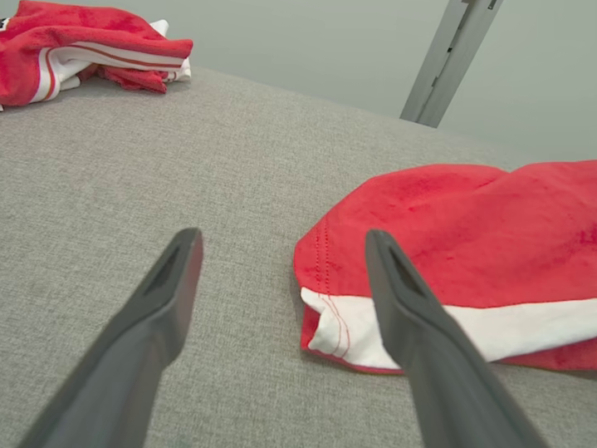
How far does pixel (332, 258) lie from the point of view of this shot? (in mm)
212mm
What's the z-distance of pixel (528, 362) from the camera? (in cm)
21.5cm
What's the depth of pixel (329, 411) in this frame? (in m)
0.176m
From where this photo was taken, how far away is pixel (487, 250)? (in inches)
9.1in
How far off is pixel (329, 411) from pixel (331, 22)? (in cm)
63.5cm
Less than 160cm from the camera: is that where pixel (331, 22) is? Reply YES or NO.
YES
